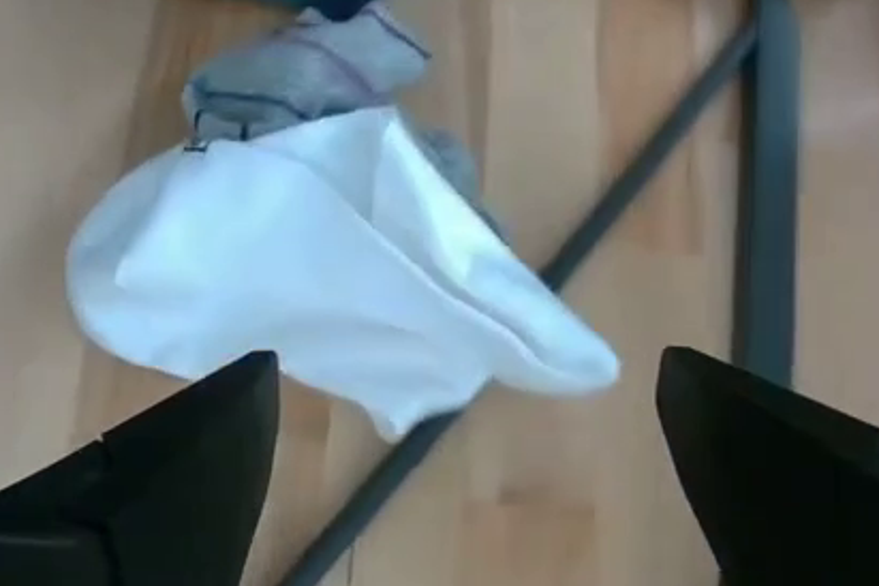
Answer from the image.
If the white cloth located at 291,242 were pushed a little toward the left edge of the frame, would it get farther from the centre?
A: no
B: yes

B: yes

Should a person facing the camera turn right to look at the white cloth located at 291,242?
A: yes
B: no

A: yes

